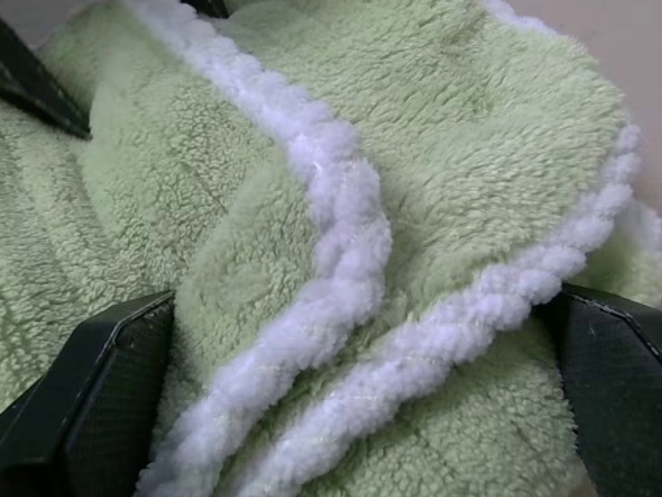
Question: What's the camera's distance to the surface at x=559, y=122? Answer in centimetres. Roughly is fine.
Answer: Somewhere near 10 cm.

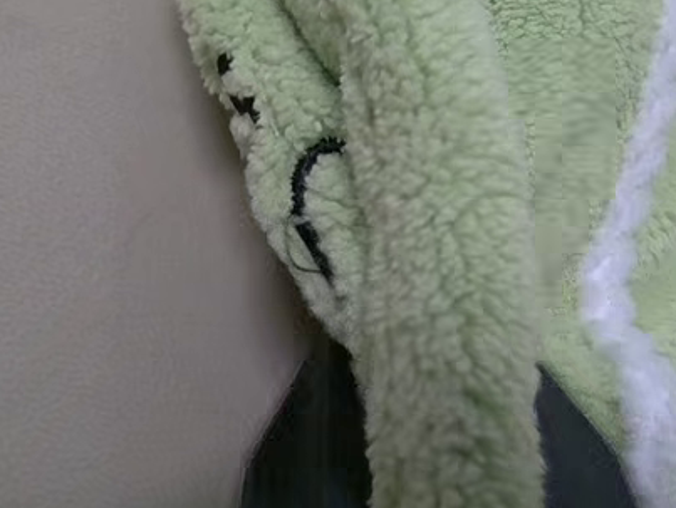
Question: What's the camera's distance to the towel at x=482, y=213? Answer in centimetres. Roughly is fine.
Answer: Somewhere near 6 cm.

